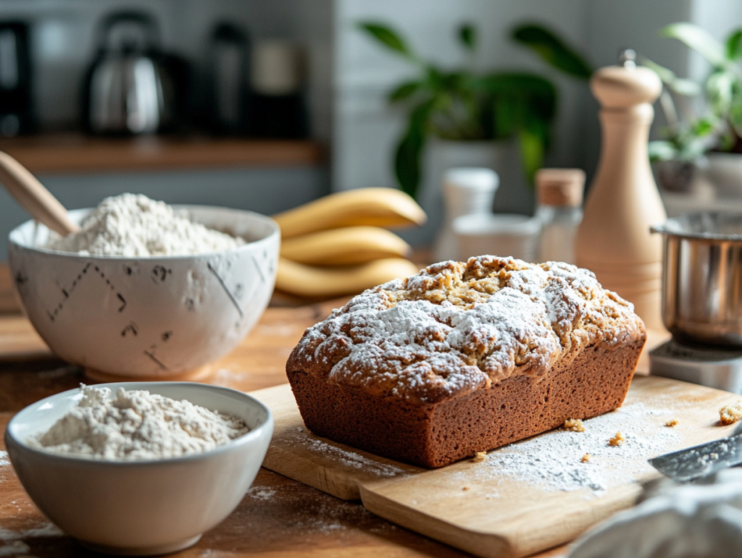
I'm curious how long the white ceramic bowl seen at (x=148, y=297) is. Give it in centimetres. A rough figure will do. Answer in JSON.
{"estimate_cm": 18}
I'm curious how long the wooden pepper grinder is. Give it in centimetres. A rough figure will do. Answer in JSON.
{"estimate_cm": 23}
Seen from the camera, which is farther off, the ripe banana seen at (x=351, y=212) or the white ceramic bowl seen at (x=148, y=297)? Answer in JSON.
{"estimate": "ripe banana"}
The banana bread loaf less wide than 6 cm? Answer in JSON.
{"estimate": false}
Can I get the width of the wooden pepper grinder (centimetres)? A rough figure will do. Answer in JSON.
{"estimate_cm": 5}
